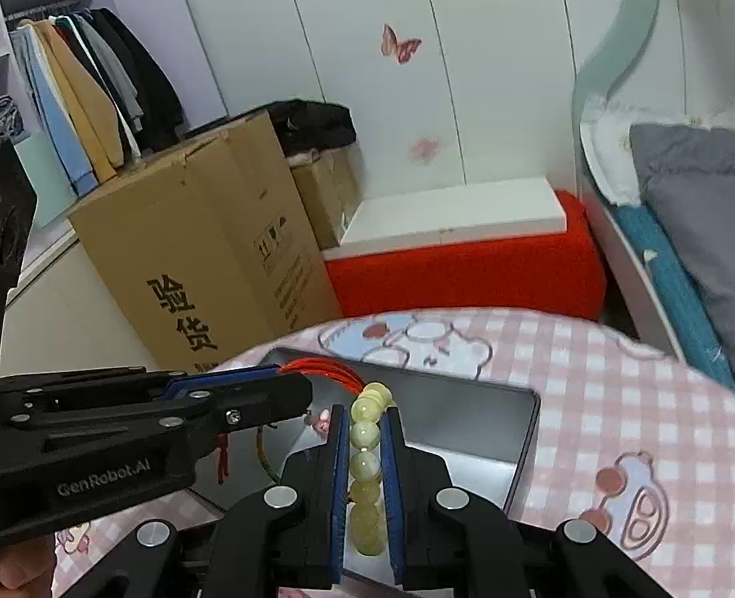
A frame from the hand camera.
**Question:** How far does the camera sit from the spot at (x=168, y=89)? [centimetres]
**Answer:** 109.9

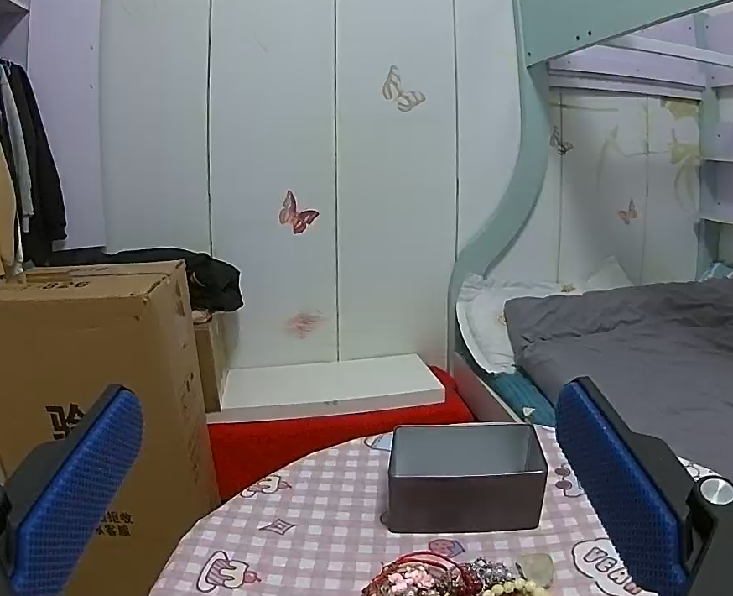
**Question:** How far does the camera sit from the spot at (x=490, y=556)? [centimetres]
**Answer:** 40.6

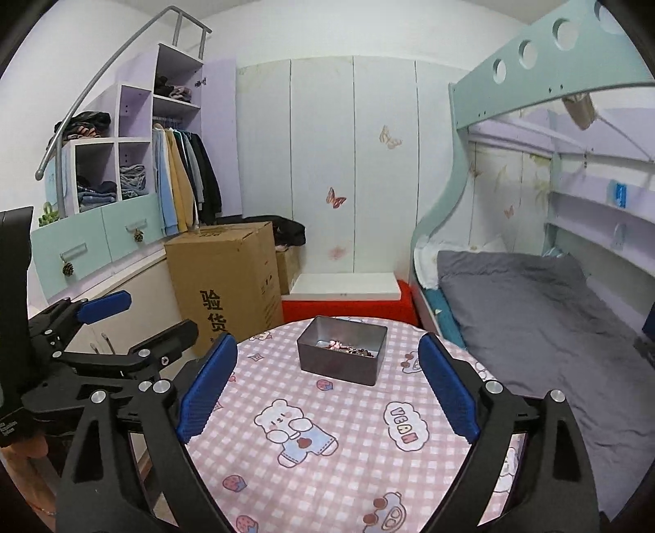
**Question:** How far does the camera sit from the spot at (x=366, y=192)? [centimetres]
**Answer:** 149.7

